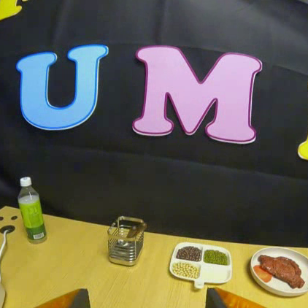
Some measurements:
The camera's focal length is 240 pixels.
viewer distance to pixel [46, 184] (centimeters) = 78.2
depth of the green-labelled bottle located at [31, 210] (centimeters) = 56.4
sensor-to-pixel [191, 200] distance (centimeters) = 71.6
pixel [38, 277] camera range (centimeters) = 43.1
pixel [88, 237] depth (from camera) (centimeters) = 62.9
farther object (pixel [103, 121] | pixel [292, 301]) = pixel [103, 121]
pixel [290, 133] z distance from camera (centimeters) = 62.8
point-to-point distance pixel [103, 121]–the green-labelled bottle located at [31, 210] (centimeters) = 35.9
